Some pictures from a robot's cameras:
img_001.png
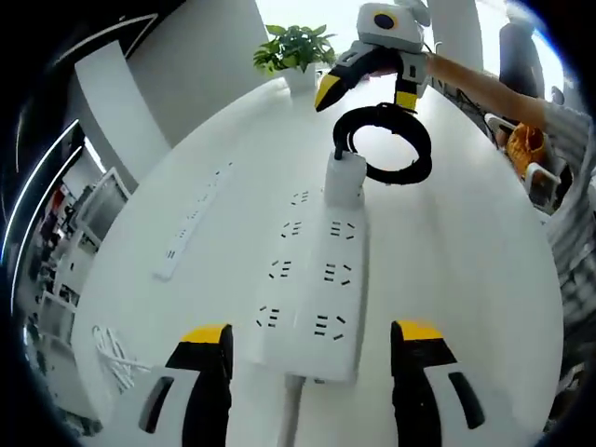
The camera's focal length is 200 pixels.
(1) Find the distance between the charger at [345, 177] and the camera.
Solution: 0.181 metres
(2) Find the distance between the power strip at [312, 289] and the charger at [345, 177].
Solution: 0.107 metres
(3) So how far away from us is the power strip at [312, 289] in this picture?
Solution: 0.160 metres
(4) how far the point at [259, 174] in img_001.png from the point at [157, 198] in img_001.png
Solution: 0.343 metres
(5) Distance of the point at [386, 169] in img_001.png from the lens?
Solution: 0.269 metres
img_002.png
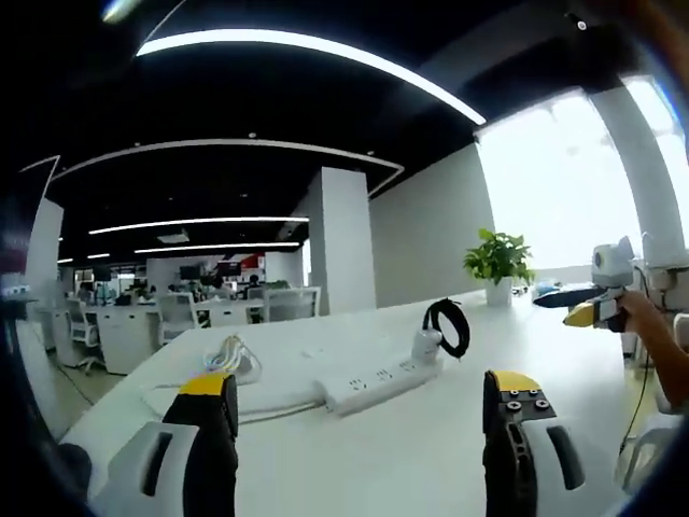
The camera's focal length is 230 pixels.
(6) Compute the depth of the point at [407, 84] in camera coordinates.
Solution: 1.659 metres
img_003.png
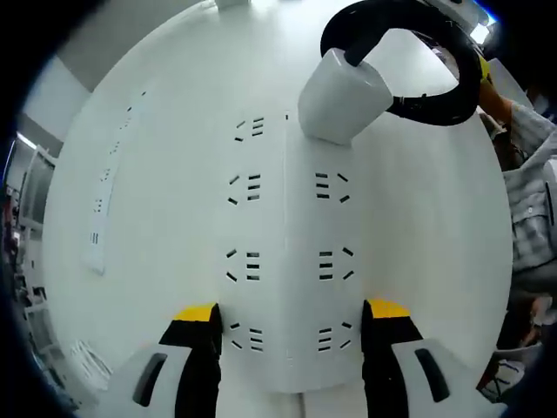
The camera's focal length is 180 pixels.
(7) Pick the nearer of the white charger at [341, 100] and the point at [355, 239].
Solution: the white charger at [341, 100]
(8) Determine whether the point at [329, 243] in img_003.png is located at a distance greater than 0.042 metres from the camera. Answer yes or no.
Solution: yes
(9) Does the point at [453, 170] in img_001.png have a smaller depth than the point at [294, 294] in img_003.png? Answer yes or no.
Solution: no
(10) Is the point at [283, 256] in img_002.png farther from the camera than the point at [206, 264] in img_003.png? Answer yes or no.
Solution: yes
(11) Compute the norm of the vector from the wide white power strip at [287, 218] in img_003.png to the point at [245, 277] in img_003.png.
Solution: 0.035 metres
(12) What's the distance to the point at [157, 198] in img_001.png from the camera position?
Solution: 0.430 metres
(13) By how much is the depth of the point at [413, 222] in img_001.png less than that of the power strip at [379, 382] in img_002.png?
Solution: 0.077 metres
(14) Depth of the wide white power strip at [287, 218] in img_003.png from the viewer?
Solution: 0.086 metres
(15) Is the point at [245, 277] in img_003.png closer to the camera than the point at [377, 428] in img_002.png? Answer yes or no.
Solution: yes
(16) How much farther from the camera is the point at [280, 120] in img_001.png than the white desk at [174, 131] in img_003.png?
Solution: 0.370 metres
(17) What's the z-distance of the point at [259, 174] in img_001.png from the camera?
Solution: 0.340 metres
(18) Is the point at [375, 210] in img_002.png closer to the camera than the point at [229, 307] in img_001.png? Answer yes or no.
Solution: no
